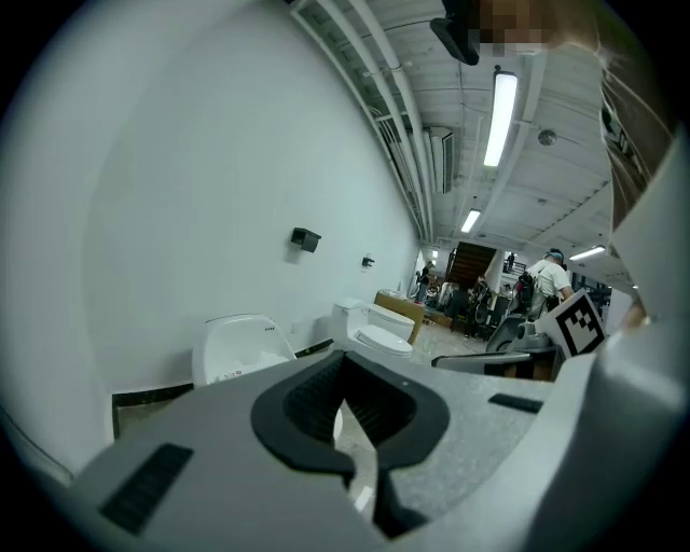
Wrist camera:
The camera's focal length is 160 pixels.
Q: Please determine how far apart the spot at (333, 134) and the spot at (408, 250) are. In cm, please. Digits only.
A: 320
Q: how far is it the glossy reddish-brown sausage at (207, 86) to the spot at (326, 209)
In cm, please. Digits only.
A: no glossy reddish-brown sausage in this image
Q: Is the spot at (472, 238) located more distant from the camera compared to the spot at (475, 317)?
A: yes
